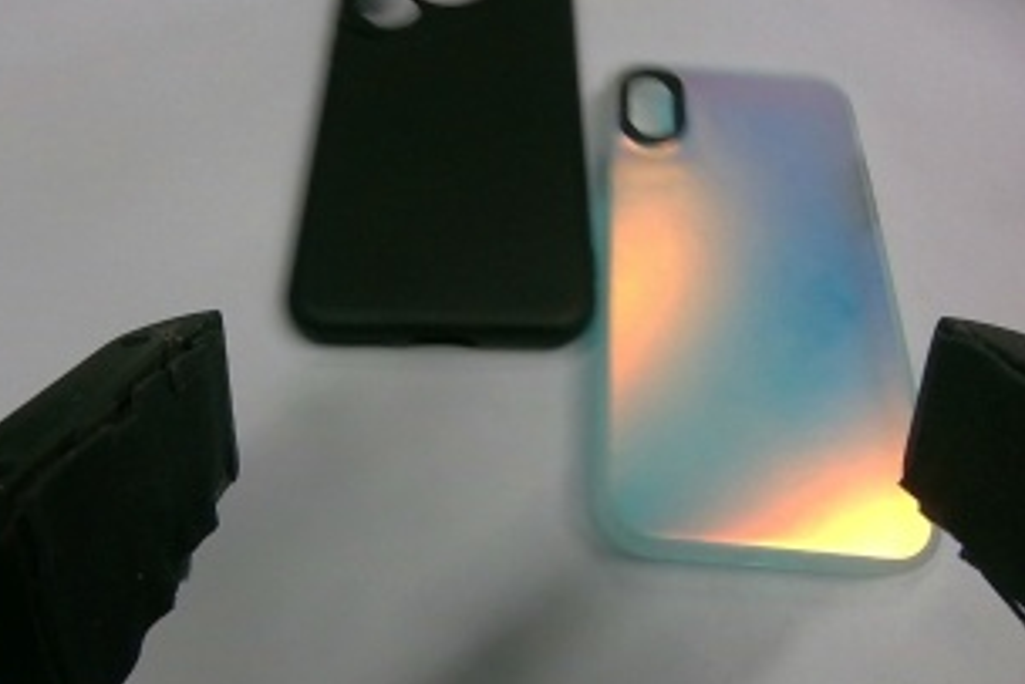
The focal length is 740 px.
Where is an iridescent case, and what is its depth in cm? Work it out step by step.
Pixel: (756, 382)
Edge pixels: (606, 313), (899, 327)
Apparent size = sqrt((899 - 606)**2 + (327 - 313)**2) = 293 px
Physical size ~ 7.6 cm
Depth = focal length * physical size / apparent size = 740 * 7.6 / 293 = 19.2 cm
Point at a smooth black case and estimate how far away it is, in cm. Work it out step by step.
Pixel: (446, 230)
Edge pixels: (318, 130), (581, 136)
Apparent size = sqrt((581 - 318)**2 + (136 - 130)**2) = 263 px
Physical size ~ 7.3 cm
Depth = focal length * physical size / apparent size = 740 * 7.3 / 263 = 20.5 cm
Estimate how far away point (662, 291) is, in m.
0.191
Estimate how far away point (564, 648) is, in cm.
14.9
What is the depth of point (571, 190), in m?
0.196
